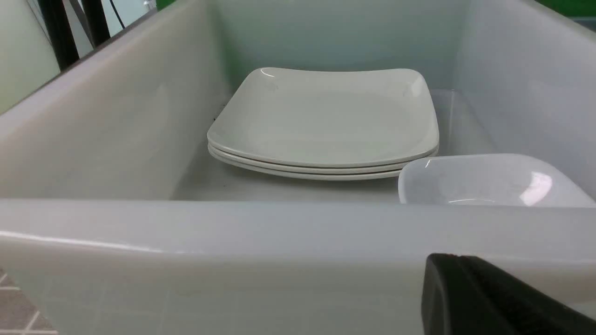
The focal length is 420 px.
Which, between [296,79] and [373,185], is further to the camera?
[296,79]

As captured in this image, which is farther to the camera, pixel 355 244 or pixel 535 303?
pixel 355 244

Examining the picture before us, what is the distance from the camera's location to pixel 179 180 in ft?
1.384

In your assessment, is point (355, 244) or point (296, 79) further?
point (296, 79)

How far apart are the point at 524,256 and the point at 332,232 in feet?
0.204

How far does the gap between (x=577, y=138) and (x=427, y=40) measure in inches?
11.90

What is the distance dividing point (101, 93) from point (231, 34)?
33.3 cm

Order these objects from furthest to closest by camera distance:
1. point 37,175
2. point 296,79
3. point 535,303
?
1. point 296,79
2. point 37,175
3. point 535,303

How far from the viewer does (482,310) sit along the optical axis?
0.088 metres

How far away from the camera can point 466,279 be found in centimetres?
9.9

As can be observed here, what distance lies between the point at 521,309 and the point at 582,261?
2.47 inches

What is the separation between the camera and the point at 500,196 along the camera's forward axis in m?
0.310

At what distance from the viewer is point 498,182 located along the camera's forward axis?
0.316 meters

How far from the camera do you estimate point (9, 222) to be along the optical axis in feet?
0.537

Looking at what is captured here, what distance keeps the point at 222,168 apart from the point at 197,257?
301 millimetres

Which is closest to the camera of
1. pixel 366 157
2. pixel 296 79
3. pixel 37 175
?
pixel 37 175

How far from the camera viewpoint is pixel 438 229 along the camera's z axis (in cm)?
14.5

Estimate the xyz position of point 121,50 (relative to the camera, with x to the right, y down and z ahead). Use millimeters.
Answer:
(-140, -97, 333)

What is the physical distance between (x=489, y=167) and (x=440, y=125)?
20.3 cm

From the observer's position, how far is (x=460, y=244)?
0.141 meters

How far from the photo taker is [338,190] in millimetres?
404

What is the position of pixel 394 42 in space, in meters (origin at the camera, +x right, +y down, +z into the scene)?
(0.131, -0.181, 0.582)

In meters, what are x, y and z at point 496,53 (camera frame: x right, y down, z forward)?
(0.215, -0.130, 0.462)
